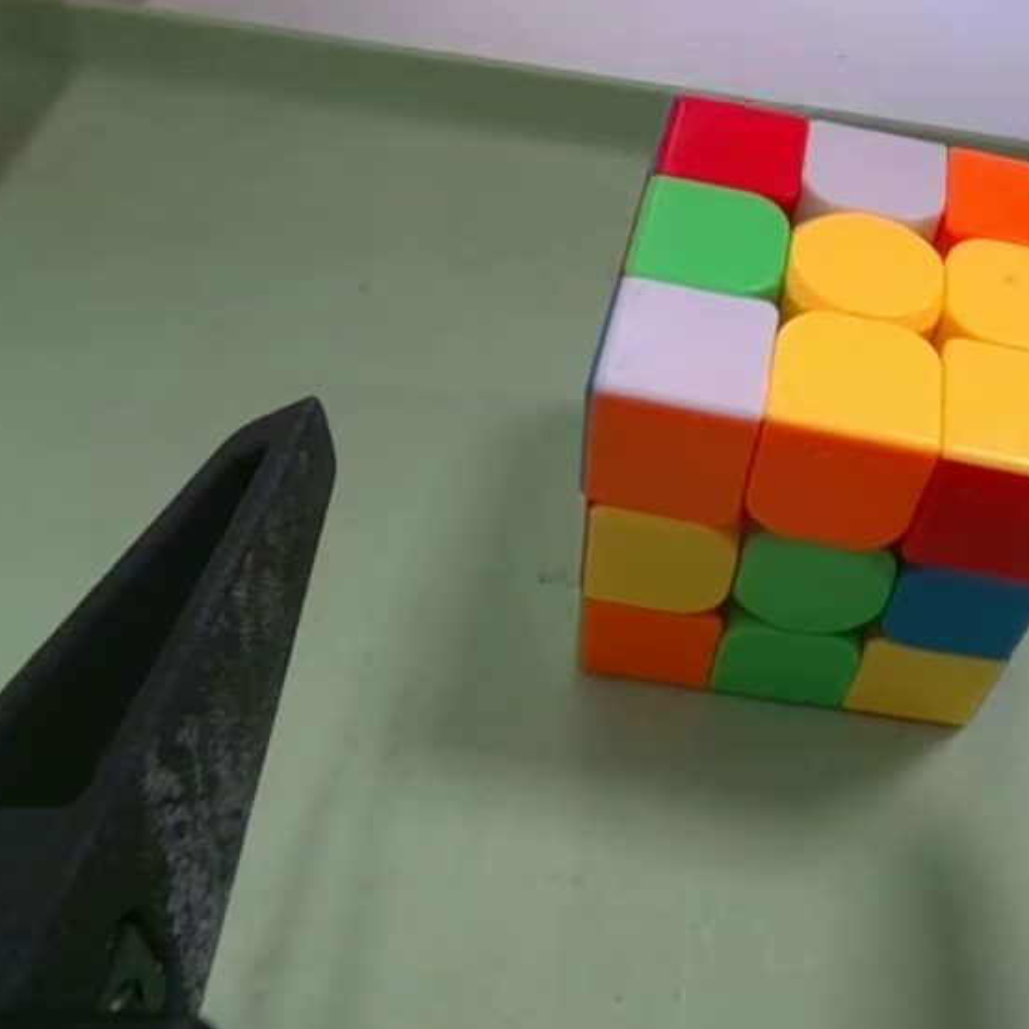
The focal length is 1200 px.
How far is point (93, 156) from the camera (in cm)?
22.3
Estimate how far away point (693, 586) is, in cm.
14.7
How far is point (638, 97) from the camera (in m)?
0.234
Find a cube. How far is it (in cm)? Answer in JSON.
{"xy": [838, 411], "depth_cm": 12.6}
